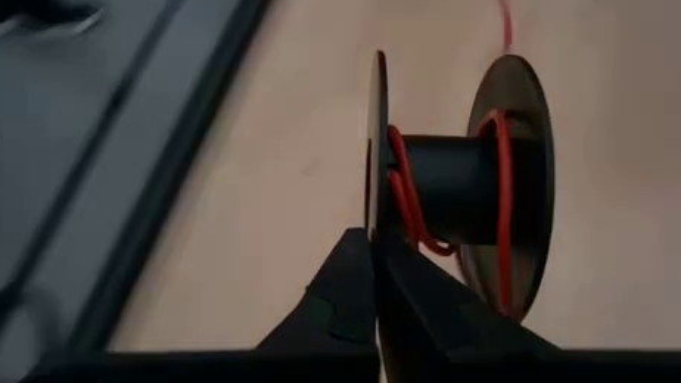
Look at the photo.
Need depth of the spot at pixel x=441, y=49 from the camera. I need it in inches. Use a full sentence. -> The spot at pixel x=441, y=49 lies at roughly 13.6 inches from the camera.
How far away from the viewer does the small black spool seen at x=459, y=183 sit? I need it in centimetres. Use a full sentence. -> In this image, the depth of the small black spool seen at x=459, y=183 is roughly 12.0 centimetres.
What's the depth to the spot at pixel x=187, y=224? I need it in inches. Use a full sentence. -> The camera sees the spot at pixel x=187, y=224 at a depth of 13.2 inches.
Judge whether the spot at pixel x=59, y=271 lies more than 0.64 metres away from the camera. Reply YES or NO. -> YES
